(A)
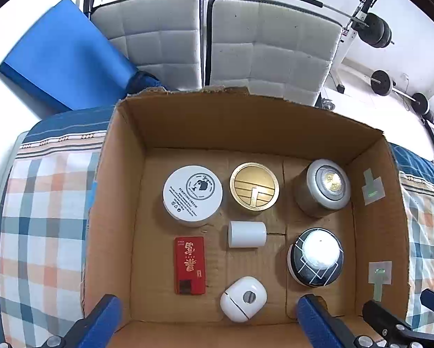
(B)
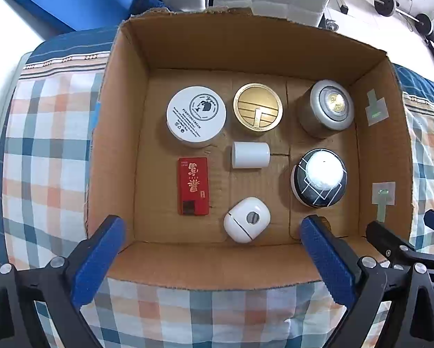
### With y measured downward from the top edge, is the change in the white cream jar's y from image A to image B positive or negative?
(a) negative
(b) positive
(a) negative

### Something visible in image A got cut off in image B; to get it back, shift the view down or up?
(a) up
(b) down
(a) up

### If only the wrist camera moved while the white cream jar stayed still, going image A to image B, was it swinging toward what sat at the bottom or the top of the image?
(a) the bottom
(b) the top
(a) the bottom

